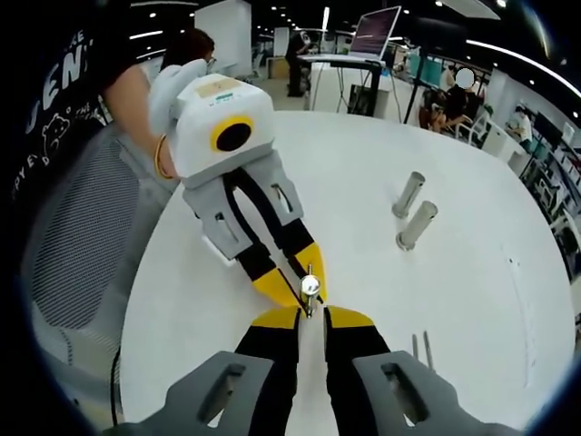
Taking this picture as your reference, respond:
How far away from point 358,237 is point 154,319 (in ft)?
0.815

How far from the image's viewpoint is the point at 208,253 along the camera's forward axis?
195 mm

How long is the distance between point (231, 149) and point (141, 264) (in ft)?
0.677

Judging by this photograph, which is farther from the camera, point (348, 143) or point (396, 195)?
point (348, 143)

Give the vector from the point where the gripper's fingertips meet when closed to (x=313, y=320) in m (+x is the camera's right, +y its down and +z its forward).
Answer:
(0.006, 0.027, 0.032)

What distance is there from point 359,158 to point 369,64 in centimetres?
37.5

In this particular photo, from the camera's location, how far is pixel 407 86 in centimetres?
134.9

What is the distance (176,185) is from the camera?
0.939 ft

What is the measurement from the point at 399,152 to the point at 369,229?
0.241 m

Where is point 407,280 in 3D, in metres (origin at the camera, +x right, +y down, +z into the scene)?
(0.113, 0.063, 0.181)

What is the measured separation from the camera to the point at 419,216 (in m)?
0.172

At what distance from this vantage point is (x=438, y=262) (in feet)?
0.636

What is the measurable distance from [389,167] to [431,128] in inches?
73.86

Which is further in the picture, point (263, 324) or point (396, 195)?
point (396, 195)

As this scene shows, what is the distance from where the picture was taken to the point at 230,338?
14.1cm

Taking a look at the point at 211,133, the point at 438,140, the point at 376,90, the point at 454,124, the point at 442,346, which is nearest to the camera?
the point at 211,133

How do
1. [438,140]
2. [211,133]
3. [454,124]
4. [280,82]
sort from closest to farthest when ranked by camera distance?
1. [211,133]
2. [438,140]
3. [454,124]
4. [280,82]

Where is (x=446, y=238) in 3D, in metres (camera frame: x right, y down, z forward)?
(0.202, 0.023, 0.216)

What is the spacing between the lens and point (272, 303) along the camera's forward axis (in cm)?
16.6

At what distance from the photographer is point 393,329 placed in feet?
0.487

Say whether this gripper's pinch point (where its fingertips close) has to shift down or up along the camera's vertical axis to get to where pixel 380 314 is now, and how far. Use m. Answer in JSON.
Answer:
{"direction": "down", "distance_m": 0.027}

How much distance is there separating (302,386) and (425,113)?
2315 millimetres

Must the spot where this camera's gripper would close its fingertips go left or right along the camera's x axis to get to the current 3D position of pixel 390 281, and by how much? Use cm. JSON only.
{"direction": "right", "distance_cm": 8.9}

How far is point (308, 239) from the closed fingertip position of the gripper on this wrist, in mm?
53

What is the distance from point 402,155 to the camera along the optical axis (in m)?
0.345

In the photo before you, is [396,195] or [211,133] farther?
[396,195]

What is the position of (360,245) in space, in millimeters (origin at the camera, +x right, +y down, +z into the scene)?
(65, 27, 208)
